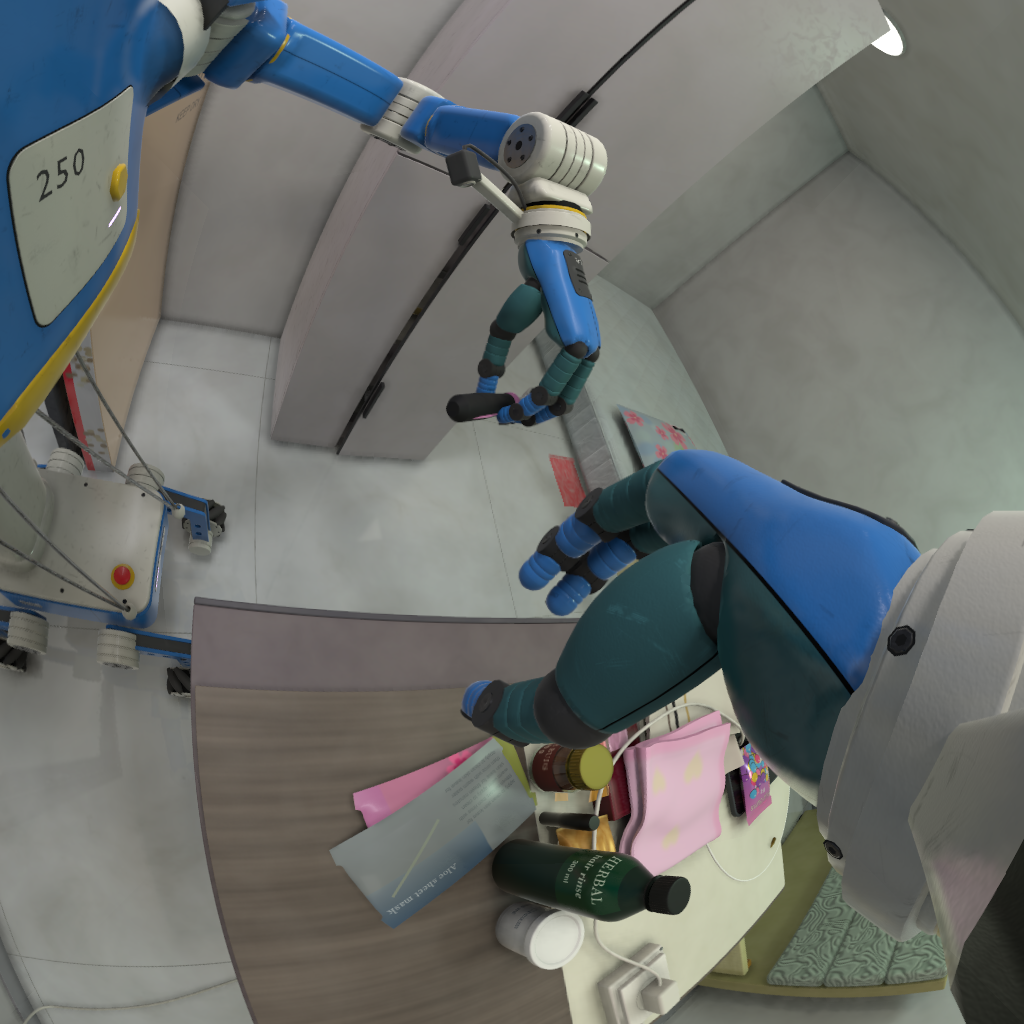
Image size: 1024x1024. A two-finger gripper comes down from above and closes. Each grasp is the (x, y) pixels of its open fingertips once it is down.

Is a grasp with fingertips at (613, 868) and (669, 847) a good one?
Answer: No

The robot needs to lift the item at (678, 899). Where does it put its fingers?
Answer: [[642, 928], [644, 853]]

